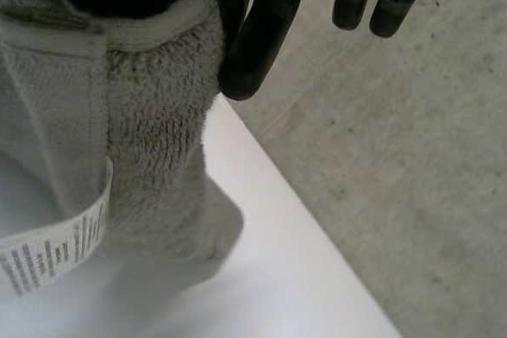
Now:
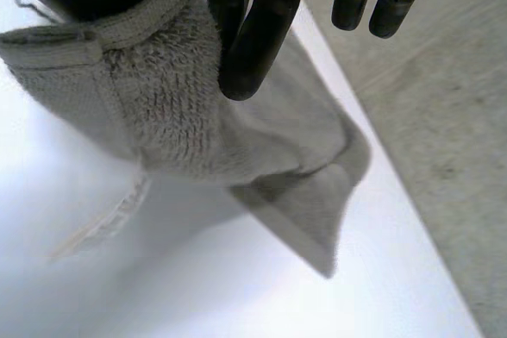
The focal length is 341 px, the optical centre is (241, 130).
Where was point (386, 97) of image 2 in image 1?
[282, 138]
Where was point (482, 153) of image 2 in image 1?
[361, 172]
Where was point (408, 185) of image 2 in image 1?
[314, 211]
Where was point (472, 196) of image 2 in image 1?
[363, 209]
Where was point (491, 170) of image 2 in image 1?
[371, 185]
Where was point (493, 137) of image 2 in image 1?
[366, 158]
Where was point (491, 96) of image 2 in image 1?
[358, 125]
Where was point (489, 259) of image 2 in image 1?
[385, 260]
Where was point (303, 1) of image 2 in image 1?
hidden
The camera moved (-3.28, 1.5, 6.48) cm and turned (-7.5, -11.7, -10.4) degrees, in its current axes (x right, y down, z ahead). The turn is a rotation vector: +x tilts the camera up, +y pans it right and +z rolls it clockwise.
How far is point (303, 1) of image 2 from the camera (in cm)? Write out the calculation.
In image 1: hidden, so can't triangulate
Depth by eye ≈ 79.3 cm
